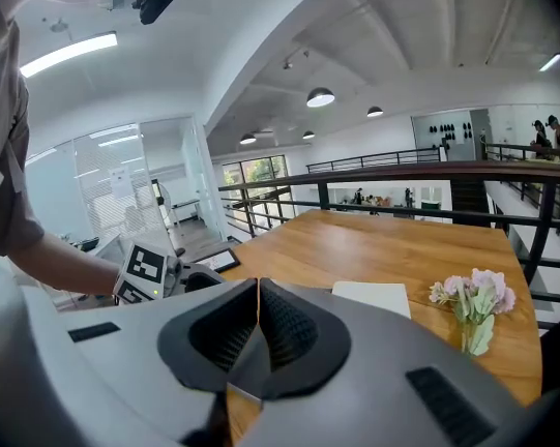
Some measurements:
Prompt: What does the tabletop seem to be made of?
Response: Brown wood

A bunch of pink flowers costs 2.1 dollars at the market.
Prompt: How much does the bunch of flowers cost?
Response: 2.1 dollars

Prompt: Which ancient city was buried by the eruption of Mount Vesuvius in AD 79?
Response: Pompeii was buried by the eruption of Mount Vesuvius in AD 79.

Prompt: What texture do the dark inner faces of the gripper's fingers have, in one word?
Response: Ridged

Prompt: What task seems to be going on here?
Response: Someone seems to be using a hand-held gripper at a table with a flower vase on it.

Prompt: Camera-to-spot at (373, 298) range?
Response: 0.26 m

